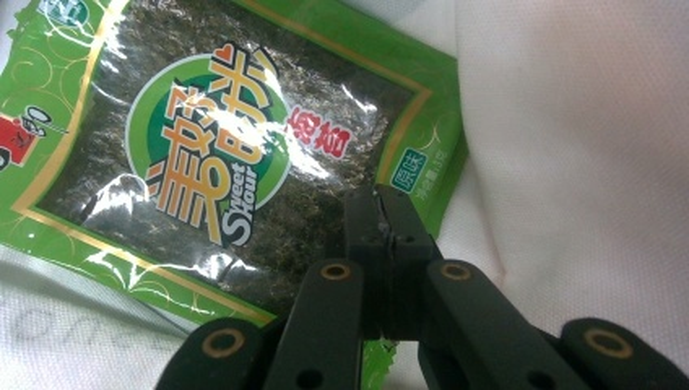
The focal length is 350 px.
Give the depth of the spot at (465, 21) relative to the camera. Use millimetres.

96 millimetres

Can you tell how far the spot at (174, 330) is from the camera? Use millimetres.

109 millimetres

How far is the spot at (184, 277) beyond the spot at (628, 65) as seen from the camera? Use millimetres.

37 millimetres

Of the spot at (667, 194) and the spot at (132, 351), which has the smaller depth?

The spot at (667, 194)

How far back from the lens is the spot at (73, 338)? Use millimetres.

94 millimetres

